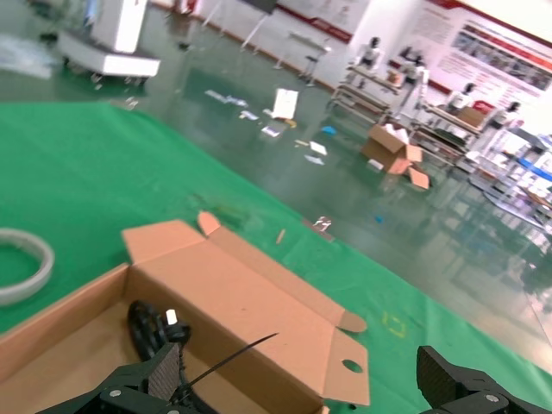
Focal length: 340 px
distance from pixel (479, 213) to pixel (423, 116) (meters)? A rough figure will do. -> 2.4
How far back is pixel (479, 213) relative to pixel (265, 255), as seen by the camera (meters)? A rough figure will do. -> 4.4
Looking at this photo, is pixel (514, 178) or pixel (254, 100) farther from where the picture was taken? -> pixel (514, 178)
